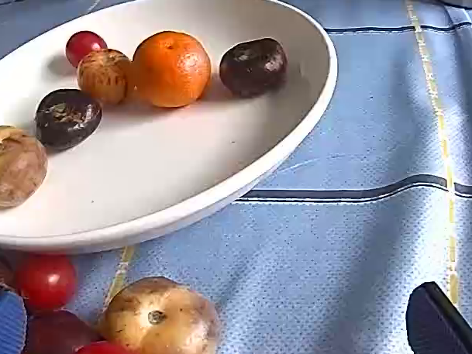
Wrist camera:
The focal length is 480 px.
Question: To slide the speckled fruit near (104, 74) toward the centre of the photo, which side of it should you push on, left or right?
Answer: left

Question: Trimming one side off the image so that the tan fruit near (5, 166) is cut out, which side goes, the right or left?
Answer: left

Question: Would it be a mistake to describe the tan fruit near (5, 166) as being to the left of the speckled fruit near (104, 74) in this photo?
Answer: no

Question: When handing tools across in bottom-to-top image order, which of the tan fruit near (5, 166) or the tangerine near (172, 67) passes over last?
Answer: the tangerine

